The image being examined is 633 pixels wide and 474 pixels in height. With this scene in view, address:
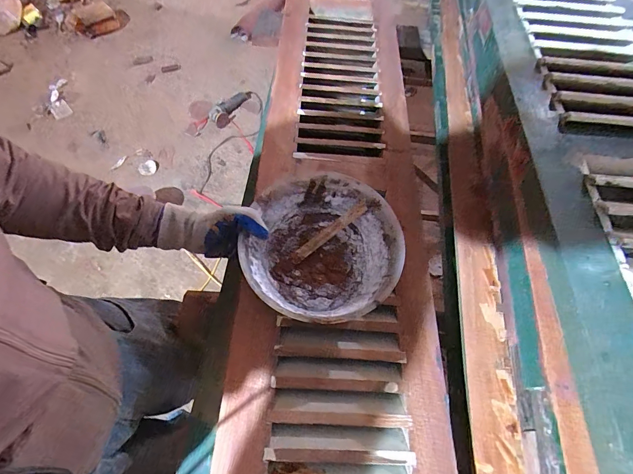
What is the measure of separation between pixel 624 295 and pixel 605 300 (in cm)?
2.3

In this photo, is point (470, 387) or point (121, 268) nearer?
point (470, 387)

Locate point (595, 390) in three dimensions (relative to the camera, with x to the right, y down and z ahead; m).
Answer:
(0.236, 0.130, 0.289)

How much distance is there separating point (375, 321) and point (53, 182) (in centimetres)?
42.2

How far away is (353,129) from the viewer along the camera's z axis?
2.259ft

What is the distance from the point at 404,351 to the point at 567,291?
21.0cm

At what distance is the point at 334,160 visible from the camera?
637mm

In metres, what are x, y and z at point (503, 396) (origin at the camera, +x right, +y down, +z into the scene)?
(0.263, 0.225, 0.482)

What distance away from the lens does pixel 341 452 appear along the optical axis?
405 millimetres

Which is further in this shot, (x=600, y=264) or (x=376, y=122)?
(x=376, y=122)

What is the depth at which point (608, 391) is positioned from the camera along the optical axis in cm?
28.3

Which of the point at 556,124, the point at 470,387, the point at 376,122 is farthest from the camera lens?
the point at 376,122

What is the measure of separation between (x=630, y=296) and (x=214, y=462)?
0.470 m

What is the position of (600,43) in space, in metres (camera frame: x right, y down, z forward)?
(0.462, -0.315, 0.567)

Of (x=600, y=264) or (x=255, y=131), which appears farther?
(x=255, y=131)

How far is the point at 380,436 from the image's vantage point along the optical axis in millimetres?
423

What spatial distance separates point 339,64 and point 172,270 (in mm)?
1015

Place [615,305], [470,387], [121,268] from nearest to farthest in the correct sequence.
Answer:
[615,305], [470,387], [121,268]

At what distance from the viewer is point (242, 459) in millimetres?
394

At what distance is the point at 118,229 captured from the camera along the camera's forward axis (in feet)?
1.352

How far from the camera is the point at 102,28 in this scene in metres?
2.122

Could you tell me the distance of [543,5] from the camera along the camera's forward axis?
63.2 centimetres

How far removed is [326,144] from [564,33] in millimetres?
435
